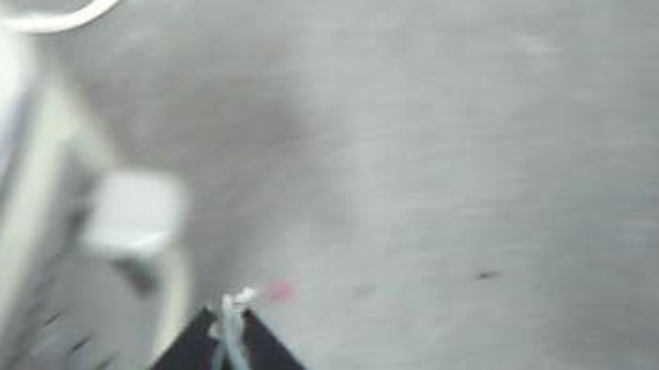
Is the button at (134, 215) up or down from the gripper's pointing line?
down
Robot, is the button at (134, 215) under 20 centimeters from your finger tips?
yes
